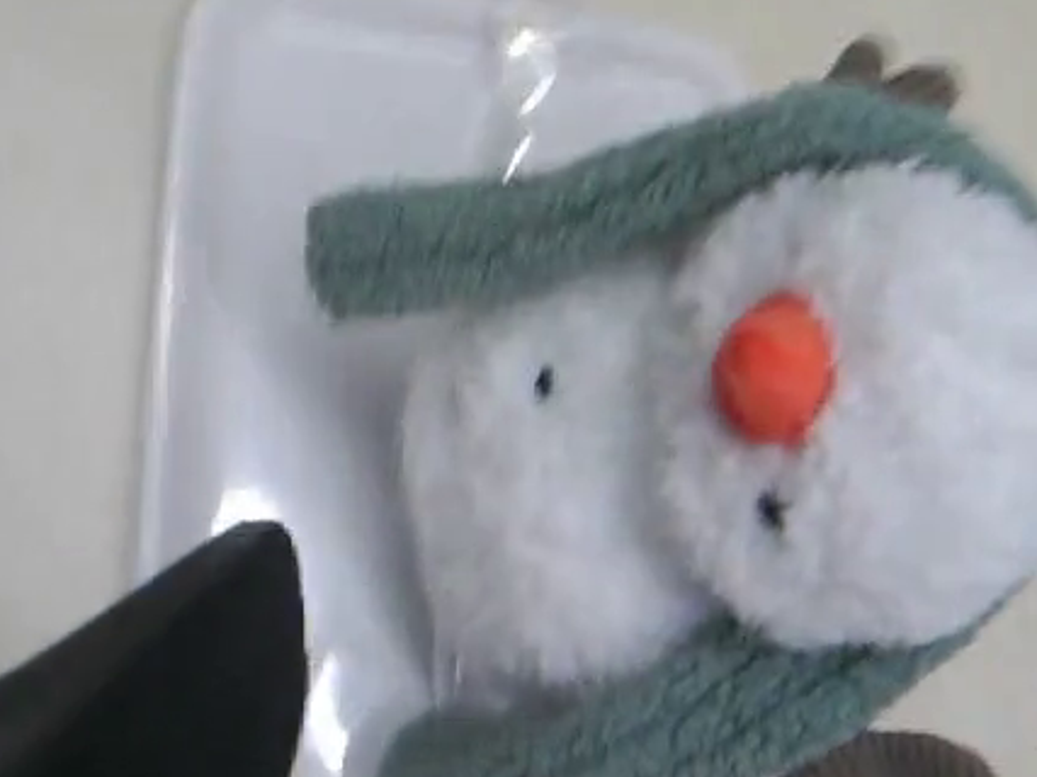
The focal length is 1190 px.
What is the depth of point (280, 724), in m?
0.113
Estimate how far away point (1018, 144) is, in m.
0.509
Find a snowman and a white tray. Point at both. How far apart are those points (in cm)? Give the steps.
Snowman: at (761, 387), depth ≈ 23.3 cm
White tray: at (329, 81), depth ≈ 38.9 cm
Offset in the image plane ≈ 15.2 cm
Depth offset = 38.9 - 23.3 = 15.6 cm
Total distance = sqrt(offset in the image plane^2 + depth offset^2) = sqrt(15.2^2 + 15.6^2) = 21.8 cm
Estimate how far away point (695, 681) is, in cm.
26.3
